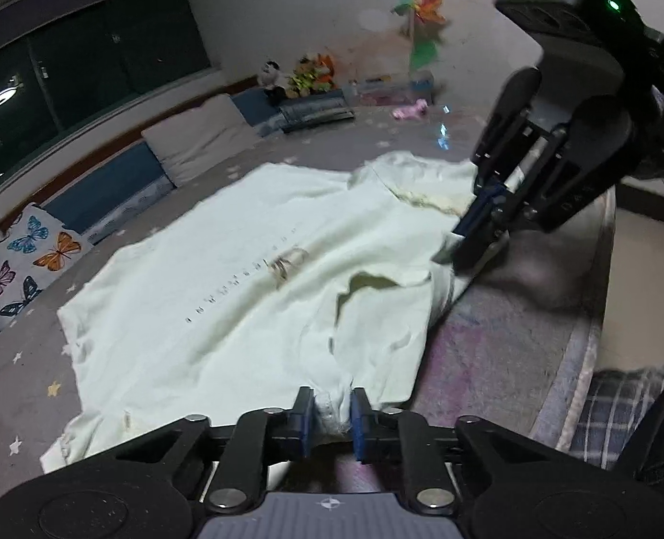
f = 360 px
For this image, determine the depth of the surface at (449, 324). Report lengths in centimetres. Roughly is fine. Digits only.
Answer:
21
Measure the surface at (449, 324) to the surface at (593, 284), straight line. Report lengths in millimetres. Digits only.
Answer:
114
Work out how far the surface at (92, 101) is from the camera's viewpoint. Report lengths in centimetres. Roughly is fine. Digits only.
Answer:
198
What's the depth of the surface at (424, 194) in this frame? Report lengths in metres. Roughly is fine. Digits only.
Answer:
0.33
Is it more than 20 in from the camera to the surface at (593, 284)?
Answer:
no
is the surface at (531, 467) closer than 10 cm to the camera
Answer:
yes
